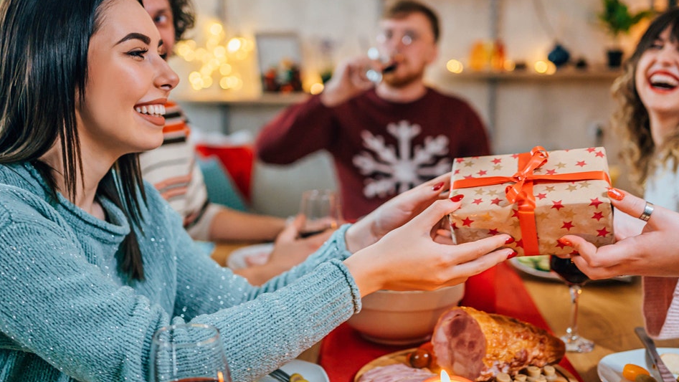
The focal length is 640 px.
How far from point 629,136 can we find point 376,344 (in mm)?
1277

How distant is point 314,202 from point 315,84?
3.28m

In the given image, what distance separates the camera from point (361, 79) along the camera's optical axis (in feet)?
9.62

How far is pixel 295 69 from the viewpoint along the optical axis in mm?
4763

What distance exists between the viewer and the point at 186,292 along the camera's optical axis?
4.67 ft

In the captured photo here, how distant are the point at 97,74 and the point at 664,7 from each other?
4.52m

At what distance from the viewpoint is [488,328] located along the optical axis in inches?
45.4

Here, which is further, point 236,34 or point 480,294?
point 236,34

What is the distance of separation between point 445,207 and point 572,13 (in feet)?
13.5

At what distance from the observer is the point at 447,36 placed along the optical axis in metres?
4.72

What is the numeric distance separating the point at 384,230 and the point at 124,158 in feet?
1.82

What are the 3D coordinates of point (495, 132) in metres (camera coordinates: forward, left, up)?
(4.86, -1.20, 0.45)

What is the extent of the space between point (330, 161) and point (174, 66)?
1.39m

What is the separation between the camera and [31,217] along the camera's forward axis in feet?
3.20

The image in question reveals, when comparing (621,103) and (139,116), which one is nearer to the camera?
(139,116)

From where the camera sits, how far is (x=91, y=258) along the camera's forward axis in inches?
45.1

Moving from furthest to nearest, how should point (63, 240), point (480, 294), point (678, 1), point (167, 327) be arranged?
point (678, 1) > point (480, 294) > point (63, 240) > point (167, 327)

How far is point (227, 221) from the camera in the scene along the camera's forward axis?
7.44 ft

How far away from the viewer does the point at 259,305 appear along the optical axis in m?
1.00

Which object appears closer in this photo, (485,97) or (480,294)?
(480,294)

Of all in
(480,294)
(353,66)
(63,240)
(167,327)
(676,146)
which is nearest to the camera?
(167,327)

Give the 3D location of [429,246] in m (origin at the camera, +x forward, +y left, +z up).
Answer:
(1.03, -0.15, -0.09)

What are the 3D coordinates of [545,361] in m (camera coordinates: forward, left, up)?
(1.17, -0.39, -0.32)
